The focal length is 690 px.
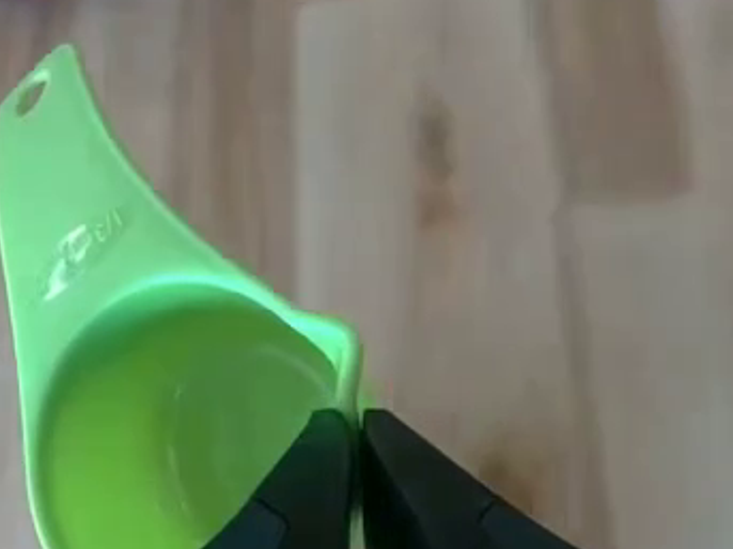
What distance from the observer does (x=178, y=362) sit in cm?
13.5

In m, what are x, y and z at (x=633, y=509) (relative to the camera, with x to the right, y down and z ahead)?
(0.080, 0.071, 0.211)

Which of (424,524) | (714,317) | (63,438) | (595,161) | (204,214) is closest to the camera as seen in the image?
(424,524)

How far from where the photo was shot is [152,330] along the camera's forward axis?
0.131 metres

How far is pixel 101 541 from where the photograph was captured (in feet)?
0.407

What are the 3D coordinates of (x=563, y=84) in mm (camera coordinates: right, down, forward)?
(68, -66, 256)

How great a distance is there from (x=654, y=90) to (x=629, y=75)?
1.0 cm

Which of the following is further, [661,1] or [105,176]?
[661,1]

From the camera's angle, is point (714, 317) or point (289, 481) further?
point (714, 317)

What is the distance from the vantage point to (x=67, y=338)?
12.8 cm

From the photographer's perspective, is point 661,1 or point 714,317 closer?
point 714,317

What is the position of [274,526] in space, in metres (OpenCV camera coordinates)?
(-0.009, 0.025, 0.065)

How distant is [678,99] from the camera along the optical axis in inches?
9.73

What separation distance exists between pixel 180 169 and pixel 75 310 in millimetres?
153

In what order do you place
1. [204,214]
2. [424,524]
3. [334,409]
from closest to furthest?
1. [424,524]
2. [334,409]
3. [204,214]

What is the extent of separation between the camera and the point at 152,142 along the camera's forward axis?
0.280 meters

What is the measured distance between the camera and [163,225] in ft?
0.433

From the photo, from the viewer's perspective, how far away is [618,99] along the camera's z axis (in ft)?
0.823

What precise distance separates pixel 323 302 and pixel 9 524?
0.145 m

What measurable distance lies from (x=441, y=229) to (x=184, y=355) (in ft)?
0.435

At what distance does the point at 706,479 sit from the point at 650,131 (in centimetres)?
11.4

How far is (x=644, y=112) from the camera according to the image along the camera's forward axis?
248mm

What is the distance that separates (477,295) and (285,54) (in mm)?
125
